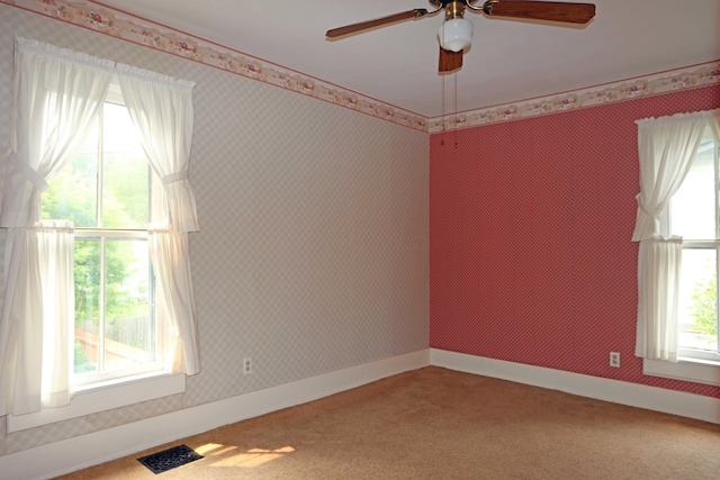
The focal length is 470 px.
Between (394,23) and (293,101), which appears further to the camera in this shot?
(293,101)

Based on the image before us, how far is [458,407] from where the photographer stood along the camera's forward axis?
3.84 meters

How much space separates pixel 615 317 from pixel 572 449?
148 centimetres

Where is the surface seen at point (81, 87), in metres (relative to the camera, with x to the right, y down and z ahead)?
(-1.61, -0.88, 2.72)

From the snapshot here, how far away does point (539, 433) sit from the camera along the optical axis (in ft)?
10.9

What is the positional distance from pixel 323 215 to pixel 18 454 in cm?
262

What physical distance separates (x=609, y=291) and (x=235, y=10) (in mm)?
3683

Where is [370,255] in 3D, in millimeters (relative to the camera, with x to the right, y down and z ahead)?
(105, 155, 4641)

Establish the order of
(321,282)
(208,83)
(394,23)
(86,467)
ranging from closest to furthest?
(394,23) → (86,467) → (208,83) → (321,282)

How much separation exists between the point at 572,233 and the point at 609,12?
204 centimetres

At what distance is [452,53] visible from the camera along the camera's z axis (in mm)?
2484

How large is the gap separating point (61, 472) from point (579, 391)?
13.0 ft

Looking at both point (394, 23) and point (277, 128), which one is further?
point (277, 128)

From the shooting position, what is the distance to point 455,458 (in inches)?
115

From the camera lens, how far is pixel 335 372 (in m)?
4.24

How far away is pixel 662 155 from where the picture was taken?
3.80 metres

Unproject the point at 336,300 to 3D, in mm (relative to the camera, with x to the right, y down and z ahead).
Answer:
(-210, 553, 4289)

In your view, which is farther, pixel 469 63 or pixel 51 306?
pixel 469 63

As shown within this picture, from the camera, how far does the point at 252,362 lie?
3.61 metres

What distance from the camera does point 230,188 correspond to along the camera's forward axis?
3492 millimetres

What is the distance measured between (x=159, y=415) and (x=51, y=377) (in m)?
0.75

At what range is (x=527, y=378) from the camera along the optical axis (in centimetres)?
455

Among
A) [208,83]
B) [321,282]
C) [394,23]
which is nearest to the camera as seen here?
[394,23]
